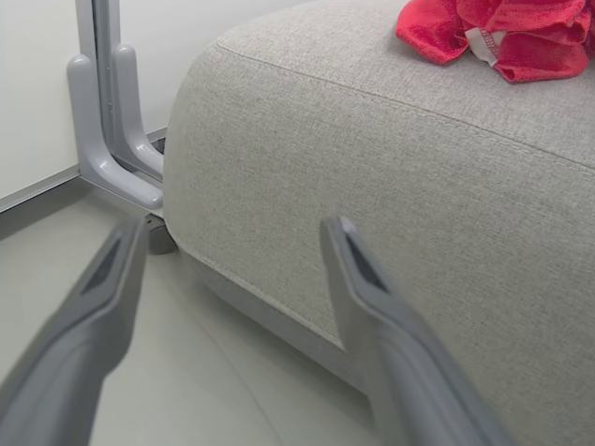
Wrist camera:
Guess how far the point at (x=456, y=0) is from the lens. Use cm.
34.0 cm
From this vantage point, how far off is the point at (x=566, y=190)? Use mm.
282 mm
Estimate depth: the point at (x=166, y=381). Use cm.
48.9 cm
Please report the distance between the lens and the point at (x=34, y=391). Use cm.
6.1 cm
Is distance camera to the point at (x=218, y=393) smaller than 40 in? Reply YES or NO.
YES
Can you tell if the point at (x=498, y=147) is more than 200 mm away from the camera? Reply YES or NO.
YES
